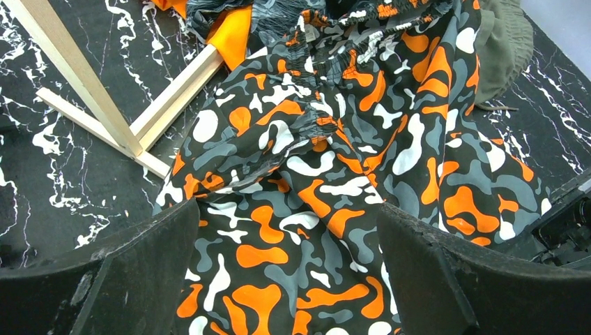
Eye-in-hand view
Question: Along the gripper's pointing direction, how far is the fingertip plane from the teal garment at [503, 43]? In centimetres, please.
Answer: 30.5

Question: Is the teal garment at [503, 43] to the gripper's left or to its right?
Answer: right

